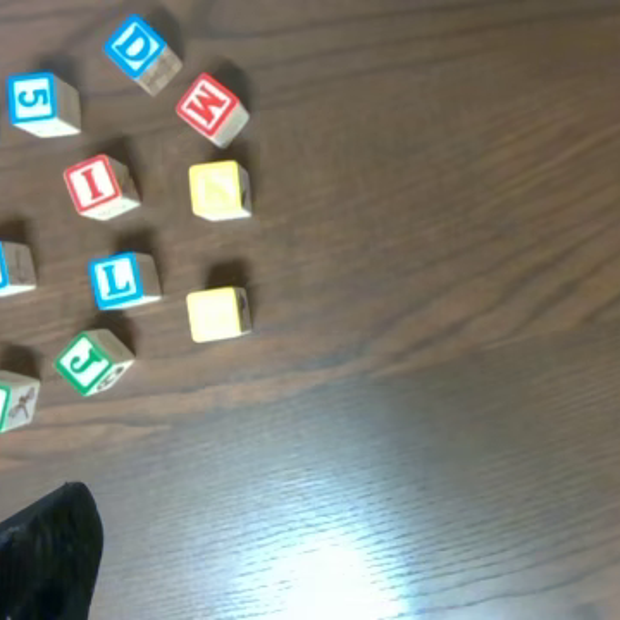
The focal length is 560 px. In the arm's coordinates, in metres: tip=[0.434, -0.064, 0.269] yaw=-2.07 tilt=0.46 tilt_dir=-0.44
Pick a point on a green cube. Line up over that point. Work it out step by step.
Green cube: pixel (97, 359)
Where the gripper would land: (380, 373)
Gap right in the picture ≈ -0.178 m
Gap up in the picture ≈ 0.010 m
Picture right, in the arm's axes = (cos(yaw), sin(yaw)) = (cos(-2.07), sin(-2.07)) = (-0.479, -0.878)
Picture up, in the arm's axes = (-sin(yaw), cos(yaw)) = (0.878, -0.479)
Move = gap right * picture right + gap up * picture up = -0.178 * (-0.479, -0.878) + 0.010 * (0.878, -0.479) = (0.094, 0.151) m
Target = tip + move = (0.434, -0.064) + (0.094, 0.151) = (0.528, 0.087) m
Length of the move = sqrt(0.094^2 + 0.151^2) = 0.178 m
Lined up before the move (within 0.02 m)? 0.178 >= 0.02, so no
